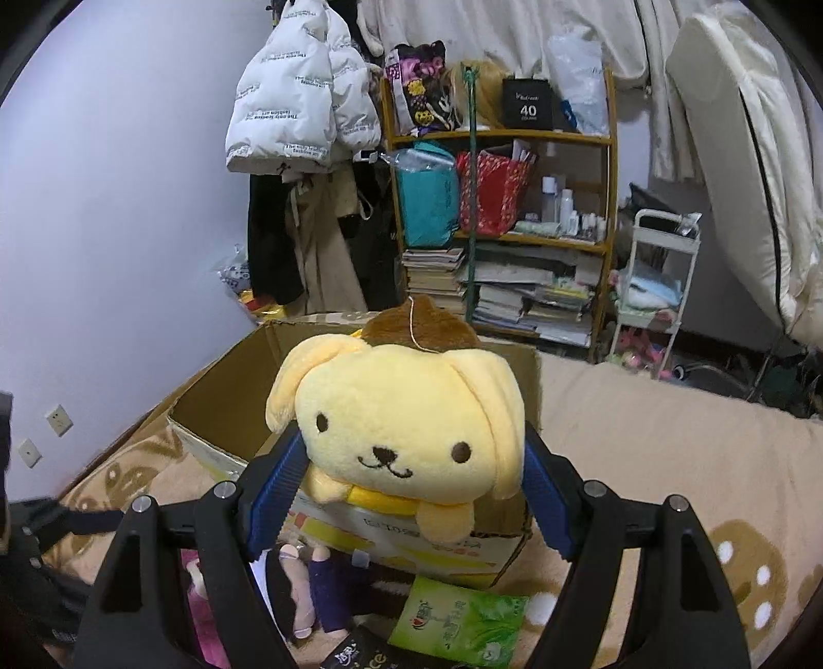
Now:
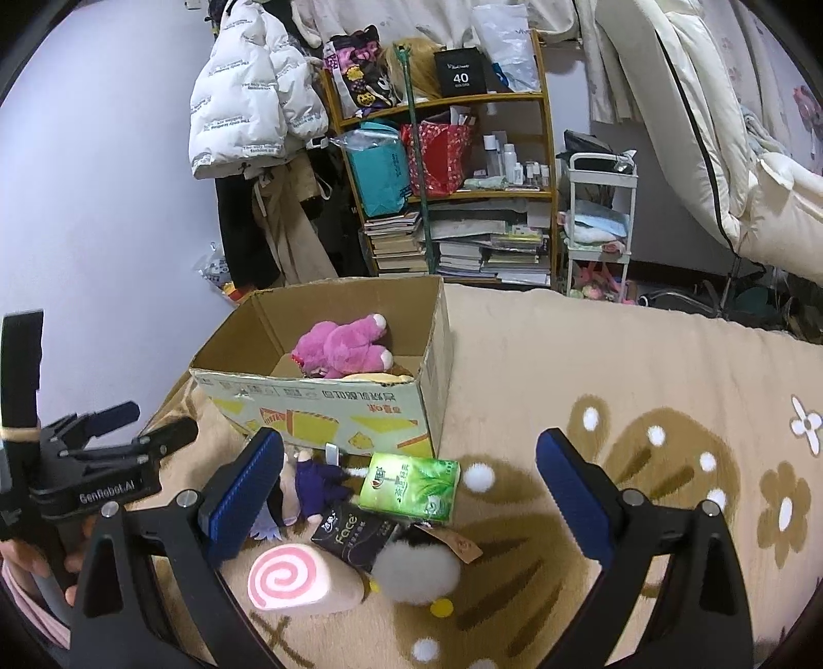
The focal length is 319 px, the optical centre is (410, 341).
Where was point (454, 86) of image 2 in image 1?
[520, 118]
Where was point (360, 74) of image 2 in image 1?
[422, 89]
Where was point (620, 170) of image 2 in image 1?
[684, 234]
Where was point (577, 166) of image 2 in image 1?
[642, 223]
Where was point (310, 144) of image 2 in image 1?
[358, 156]
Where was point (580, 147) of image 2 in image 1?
[645, 204]
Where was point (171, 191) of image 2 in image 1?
[201, 180]
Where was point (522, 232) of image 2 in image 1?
[569, 286]
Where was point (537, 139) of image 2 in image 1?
[594, 188]
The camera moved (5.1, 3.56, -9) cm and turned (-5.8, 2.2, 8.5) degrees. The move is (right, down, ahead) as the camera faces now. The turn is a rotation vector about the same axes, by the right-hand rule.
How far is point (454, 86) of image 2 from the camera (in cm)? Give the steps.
In image 1: (520, 118)
Lens distortion: too large to triangulate
Depth ≈ 73.6 cm
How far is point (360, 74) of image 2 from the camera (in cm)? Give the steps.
In image 1: (422, 89)
Lens distortion: too large to triangulate
Depth ≈ 74.5 cm
